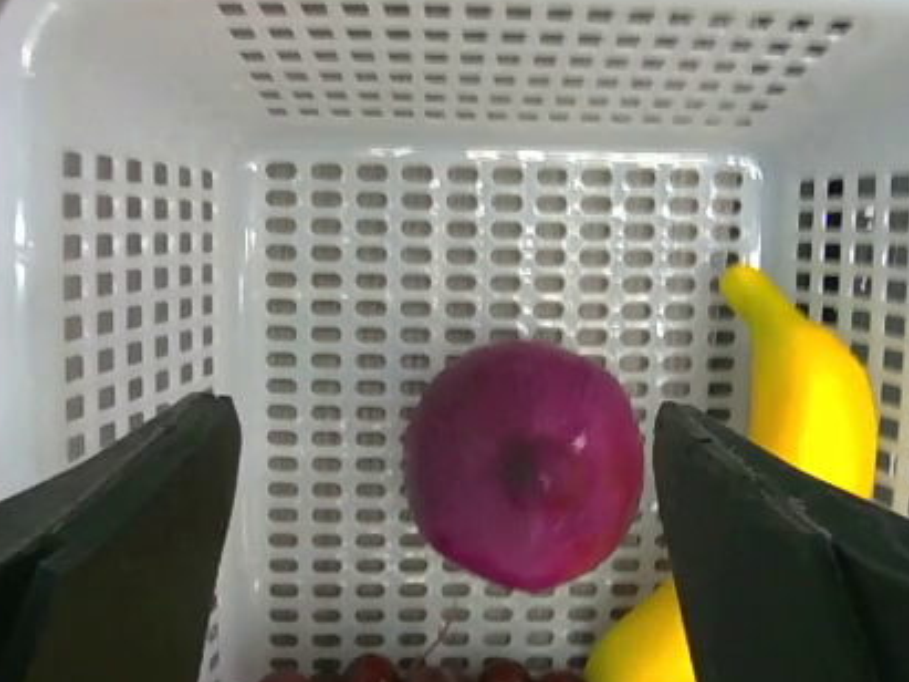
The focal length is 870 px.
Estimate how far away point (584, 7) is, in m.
0.213
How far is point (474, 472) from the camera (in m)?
0.256
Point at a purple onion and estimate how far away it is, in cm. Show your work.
Location: (520, 457)
Edge pixels: (418, 410), (632, 517)
Size in the image = sqrt((632 - 418)**2 + (517 - 410)**2) = 239 px
True size ~ 7.3 cm
Depth = focal length * true size / size in the image = 870 * 7.3 / 239 = 26.6 cm
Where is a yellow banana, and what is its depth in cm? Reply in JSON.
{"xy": [810, 401], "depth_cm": 25.2}
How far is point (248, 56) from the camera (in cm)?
24.7
